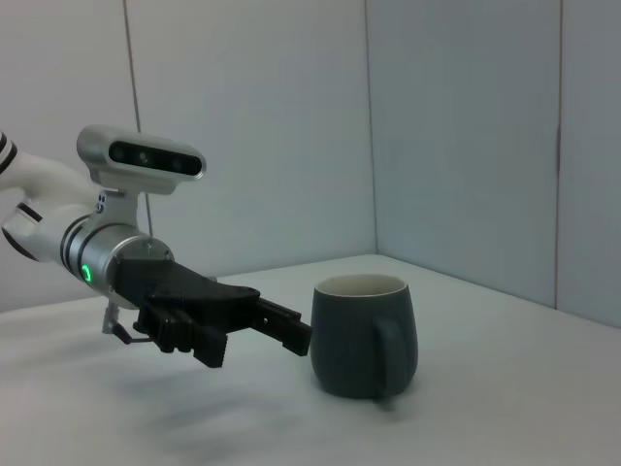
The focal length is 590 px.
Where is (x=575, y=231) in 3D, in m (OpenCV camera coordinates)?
(0.284, -0.003, 0.650)

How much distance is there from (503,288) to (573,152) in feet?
0.679

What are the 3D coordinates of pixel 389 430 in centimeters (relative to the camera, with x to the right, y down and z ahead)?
(5.4, 14.5, 43.7)

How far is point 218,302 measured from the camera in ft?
1.366

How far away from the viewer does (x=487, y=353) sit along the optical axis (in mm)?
572

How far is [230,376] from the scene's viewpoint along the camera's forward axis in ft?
1.798

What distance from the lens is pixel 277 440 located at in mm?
432

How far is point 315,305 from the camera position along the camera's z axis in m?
0.515

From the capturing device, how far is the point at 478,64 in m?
0.751

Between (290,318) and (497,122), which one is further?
(497,122)

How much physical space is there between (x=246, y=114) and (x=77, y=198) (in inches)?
15.63

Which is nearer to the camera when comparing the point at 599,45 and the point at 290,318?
the point at 290,318

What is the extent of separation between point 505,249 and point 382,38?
0.402 metres

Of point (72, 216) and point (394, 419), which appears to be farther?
point (72, 216)

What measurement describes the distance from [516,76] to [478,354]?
337 mm

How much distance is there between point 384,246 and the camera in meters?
1.018

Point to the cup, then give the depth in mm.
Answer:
(364, 335), 479 mm

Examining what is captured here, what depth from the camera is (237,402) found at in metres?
0.495
